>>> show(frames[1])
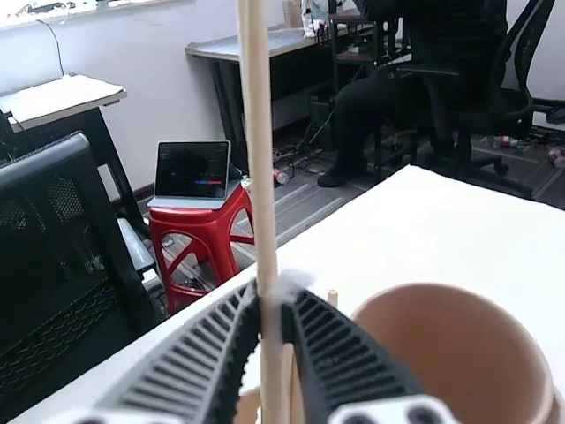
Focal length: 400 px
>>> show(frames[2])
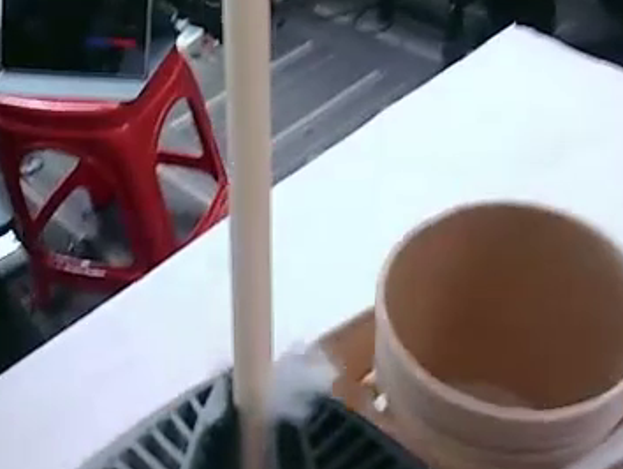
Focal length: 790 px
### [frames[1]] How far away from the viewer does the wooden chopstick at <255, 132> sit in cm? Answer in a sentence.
I'd say 11.1 centimeters.

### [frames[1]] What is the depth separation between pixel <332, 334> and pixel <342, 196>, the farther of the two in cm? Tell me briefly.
by 186.2 centimeters

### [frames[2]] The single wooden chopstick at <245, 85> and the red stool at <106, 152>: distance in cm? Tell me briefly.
About 111.1 centimeters.

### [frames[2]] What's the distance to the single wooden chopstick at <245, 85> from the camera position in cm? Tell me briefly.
11.1 centimeters from the camera.

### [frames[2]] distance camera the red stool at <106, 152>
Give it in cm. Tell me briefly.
117.7 centimeters or so.

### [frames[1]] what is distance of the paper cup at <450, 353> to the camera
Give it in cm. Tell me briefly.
19.5 centimeters from the camera.

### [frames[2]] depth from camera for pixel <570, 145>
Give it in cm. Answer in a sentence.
It's about 54.5 centimeters away.

